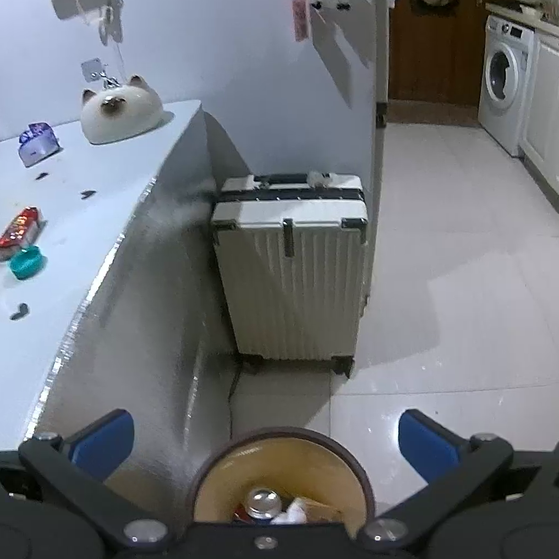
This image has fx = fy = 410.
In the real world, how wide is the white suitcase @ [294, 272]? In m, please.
Somewhere near 0.340 m.
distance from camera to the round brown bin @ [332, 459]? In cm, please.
About 54.2 cm.
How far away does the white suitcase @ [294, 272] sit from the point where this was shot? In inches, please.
About 36.8 in from the camera.
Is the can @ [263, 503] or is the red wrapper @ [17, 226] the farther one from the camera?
Looks like the can.
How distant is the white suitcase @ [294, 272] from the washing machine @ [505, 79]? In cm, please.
The distance is about 210.4 cm.
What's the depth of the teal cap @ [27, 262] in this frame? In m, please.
About 0.474 m from the camera.
